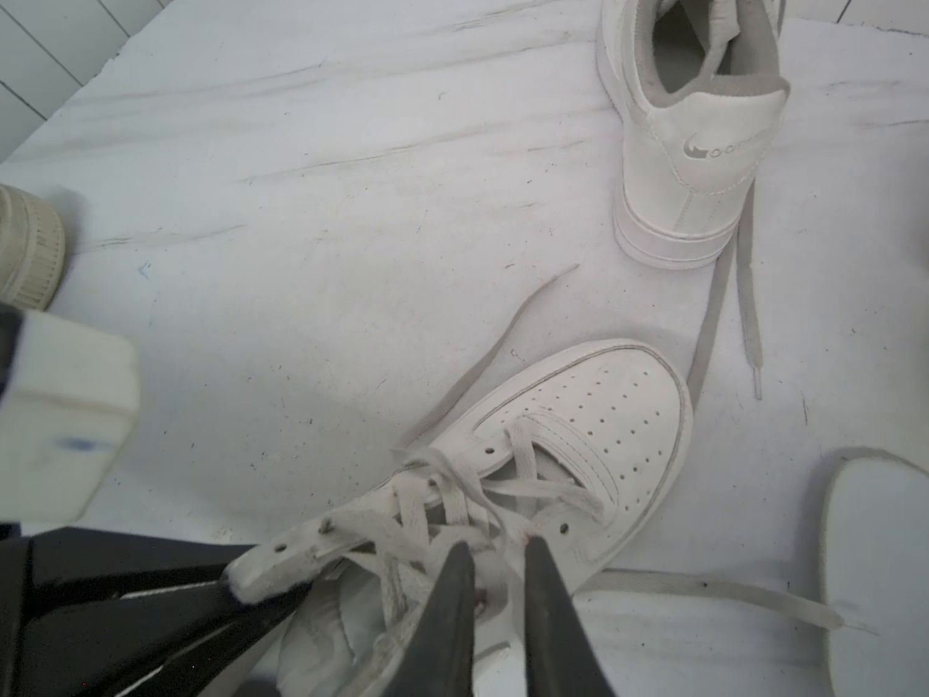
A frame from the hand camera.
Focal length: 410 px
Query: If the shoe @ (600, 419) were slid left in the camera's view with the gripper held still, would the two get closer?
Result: yes
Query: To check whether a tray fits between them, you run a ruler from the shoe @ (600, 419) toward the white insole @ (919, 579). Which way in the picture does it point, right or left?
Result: right
